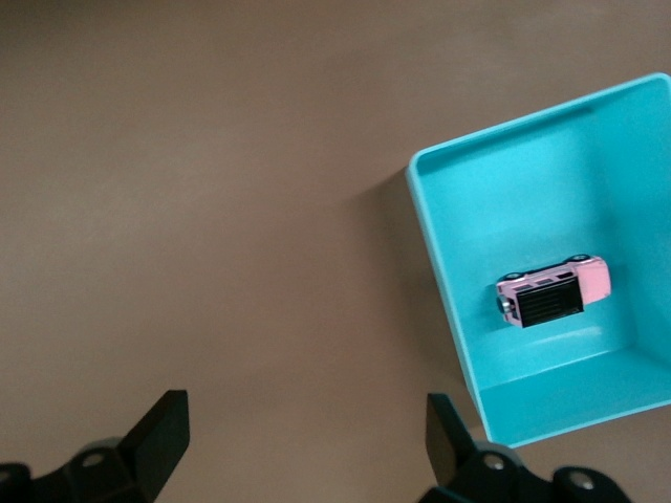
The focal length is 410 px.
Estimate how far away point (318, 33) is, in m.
0.44
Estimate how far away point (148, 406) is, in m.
0.52
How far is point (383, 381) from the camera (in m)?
0.51
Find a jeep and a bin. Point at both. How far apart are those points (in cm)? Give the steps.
Jeep: pixel (553, 292), depth ~ 43.7 cm
Bin: pixel (439, 274), depth ~ 43.1 cm
Offset in the image plane ~ 12.7 cm
Depth offset = 43.7 - 43.1 = 0.6 cm
Straight-line distance = sqrt(offset in the image plane**2 + depth offset**2) = sqrt(12.7**2 + 0.6**2) = 12.7 cm
